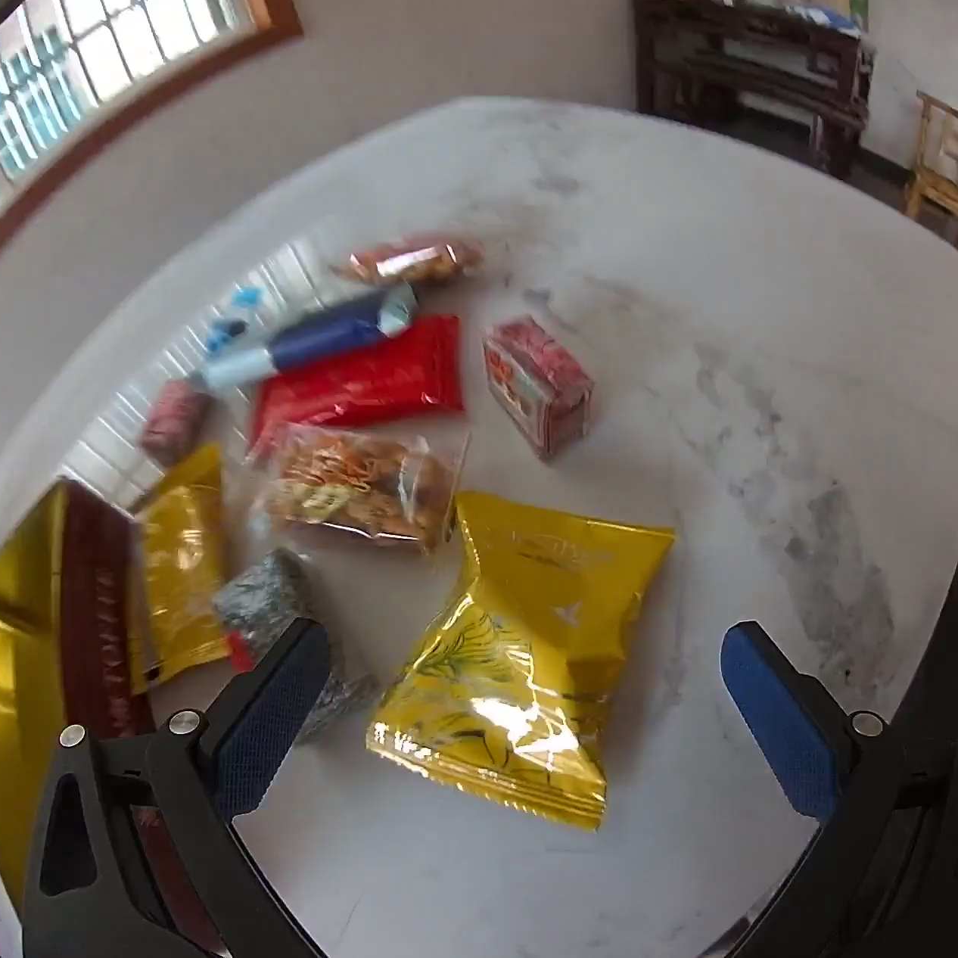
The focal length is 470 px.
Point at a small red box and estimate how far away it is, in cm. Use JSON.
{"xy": [538, 384], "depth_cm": 15.7}
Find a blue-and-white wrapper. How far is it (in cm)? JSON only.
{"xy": [311, 338], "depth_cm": 19.3}
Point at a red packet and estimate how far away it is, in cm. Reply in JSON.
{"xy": [371, 384], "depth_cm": 19.2}
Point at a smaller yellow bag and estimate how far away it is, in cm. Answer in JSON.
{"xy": [182, 558], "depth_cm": 15.7}
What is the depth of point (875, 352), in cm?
19.0
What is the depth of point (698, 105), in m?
1.547
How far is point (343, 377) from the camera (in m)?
0.196
